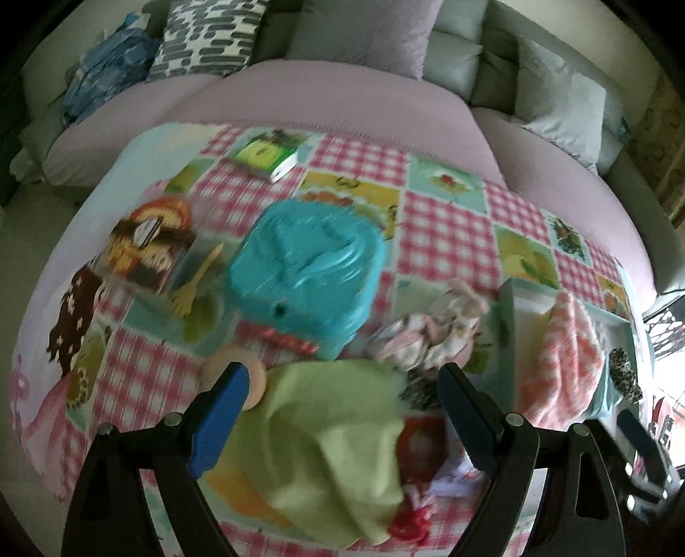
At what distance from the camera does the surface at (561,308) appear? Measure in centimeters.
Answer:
Depth: 17.9 cm.
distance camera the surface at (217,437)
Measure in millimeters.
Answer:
73 mm from the camera.
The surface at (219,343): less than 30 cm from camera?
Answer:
Yep
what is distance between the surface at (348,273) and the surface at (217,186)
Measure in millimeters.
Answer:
It comes to 235 mm.
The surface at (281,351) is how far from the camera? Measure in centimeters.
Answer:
The depth is 20.2 cm.
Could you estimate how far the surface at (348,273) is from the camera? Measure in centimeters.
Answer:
Close to 13.7 cm.
